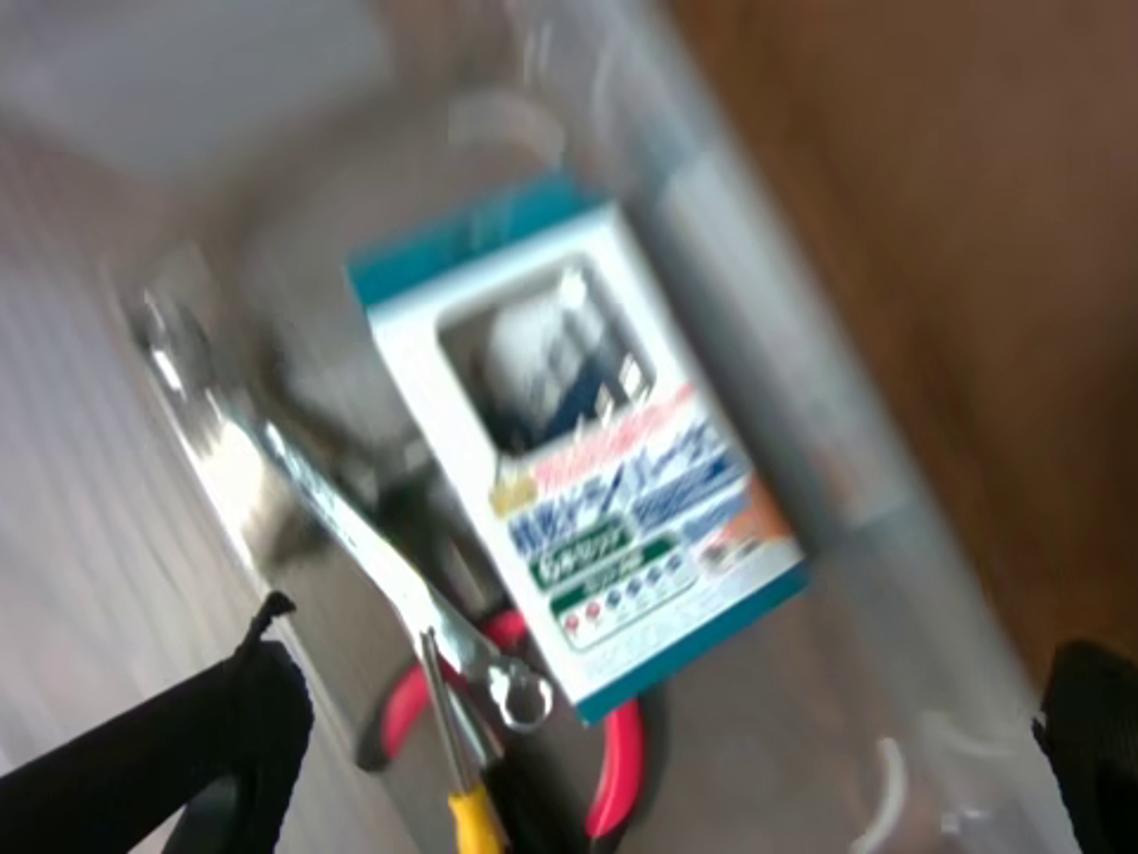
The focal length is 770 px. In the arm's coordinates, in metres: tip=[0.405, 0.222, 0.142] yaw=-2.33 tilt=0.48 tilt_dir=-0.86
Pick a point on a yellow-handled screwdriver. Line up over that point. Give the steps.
Yellow-handled screwdriver: pixel (472, 810)
Spot straight below the gripper: (648, 573)
Error right in the image ≈ -0.050 m
Error up in the image ≈ -0.069 m
Image right, in the arm's axes = (cos(yaw), sin(yaw)) = (cos(-2.33), sin(-2.33)) = (-0.688, -0.725)
Image up, in the arm's axes = (-sin(yaw), cos(yaw)) = (0.725, -0.688)
Move = error right · image right + error up · image up = -0.050 · (-0.688, -0.725) + (-0.069) · (0.725, -0.688) = (-0.016, 0.084) m
Target = tip + move = (0.405, 0.222) + (-0.016, 0.084) = (0.389, 0.306) m
Length of the move = √((-0.016)² + 0.084²) = 0.086 m
Already lined up (within 0.02 m)? 0.086 ≥ 0.02, so no
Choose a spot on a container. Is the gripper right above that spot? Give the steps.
Container: pixel (214, 141)
Spot straight below the gripper: (648, 573)
Error right in the image ≈ -0.138 m
Error up in the image ≈ 0.132 m
Image right, in the arm's axes = (cos(yaw), sin(yaw)) = (cos(-2.33), sin(-2.33)) = (-0.688, -0.725)
Image up, in the arm's axes = (-sin(yaw), cos(yaw)) = (0.725, -0.688)
Move = error right · image right + error up · image up = -0.138 · (-0.688, -0.725) + 0.132 · (0.725, -0.688) = (0.191, 0.009) m
Target = tip + move = (0.405, 0.222) + (0.191, 0.009) = (0.596, 0.231) m
Length of the move = √(0.191² + 0.009²) = 0.191 m
Lined up (within 0.02 m)? 0.191 ≥ 0.02, so no
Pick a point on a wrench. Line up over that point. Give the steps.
Wrench: pixel (167, 330)
Spot straight below the gripper: (648, 573)
Error right in the image ≈ -0.153 m
Error up in the image ≈ 0.071 m
Image right, in the arm's axes = (cos(yaw), sin(yaw)) = (cos(-2.33), sin(-2.33)) = (-0.688, -0.725)
Image up, in the arm's axes = (-sin(yaw), cos(yaw)) = (0.725, -0.688)
Move = error right · image right + error up · image up = -0.153 · (-0.688, -0.725) + 0.071 · (0.725, -0.688) = (0.157, 0.062) m
Target = tip + move = (0.405, 0.222) + (0.157, 0.062) = (0.562, 0.284) m
Length of the move = √(0.157² + 0.062²) = 0.169 m
Already lined up (within 0.02 m)? 0.169 ≥ 0.02, so no
